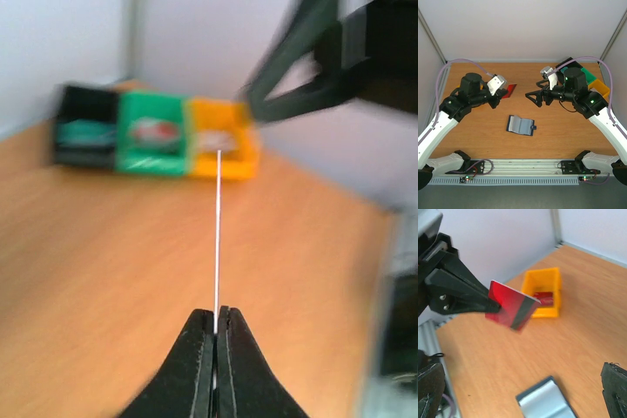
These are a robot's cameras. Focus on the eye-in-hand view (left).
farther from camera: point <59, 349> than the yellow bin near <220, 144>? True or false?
false
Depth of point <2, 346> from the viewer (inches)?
15.3 inches
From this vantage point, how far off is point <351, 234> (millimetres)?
608 millimetres
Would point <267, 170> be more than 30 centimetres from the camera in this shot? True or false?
true
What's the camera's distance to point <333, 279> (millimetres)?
535 millimetres
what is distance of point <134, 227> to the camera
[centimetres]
53.4 centimetres
